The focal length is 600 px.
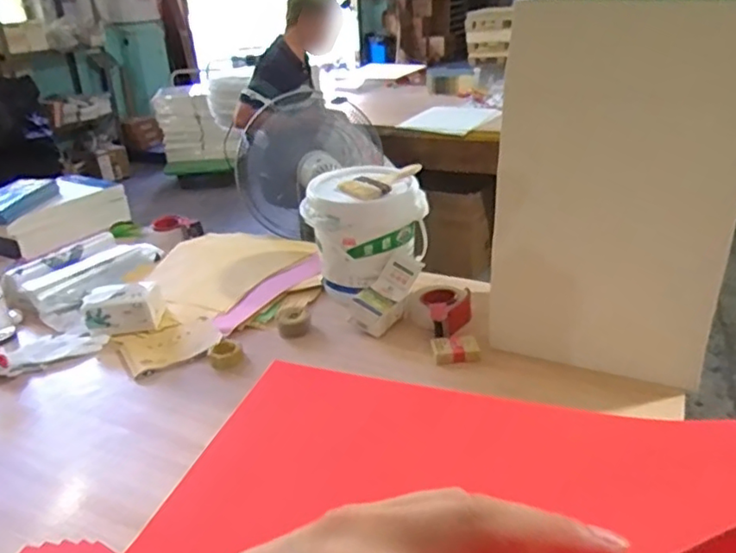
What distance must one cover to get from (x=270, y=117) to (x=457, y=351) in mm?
1801

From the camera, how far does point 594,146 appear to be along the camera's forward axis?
96.6 cm

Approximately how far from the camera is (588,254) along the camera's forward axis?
3.334 ft

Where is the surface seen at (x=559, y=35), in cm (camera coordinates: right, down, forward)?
(29.6, -37.3, 91.1)

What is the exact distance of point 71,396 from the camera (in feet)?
3.72

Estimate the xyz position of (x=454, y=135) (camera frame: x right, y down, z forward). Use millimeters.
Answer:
(396, -645, 2724)

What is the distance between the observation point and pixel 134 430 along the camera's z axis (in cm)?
105.9

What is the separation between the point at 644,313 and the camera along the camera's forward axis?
1.00 m

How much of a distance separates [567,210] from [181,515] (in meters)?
0.84

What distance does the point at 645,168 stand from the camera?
3.123ft

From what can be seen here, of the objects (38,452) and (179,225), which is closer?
(38,452)

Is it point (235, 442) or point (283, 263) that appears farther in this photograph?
point (283, 263)

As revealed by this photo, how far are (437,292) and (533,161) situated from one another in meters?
0.41

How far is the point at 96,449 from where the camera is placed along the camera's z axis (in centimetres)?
102.8

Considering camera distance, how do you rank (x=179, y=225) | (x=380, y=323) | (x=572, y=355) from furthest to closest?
(x=179, y=225) > (x=380, y=323) > (x=572, y=355)

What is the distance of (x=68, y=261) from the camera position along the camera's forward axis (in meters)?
1.53

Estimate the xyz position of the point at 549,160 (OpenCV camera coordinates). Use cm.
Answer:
(30.3, -19.5, 98.9)

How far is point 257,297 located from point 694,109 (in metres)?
0.94

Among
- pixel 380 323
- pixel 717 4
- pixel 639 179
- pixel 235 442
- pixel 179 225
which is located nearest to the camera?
pixel 235 442

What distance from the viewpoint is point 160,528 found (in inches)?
12.59

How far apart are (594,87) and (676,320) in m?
0.40

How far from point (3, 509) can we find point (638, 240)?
110.6 centimetres

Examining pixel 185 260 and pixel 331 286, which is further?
pixel 185 260
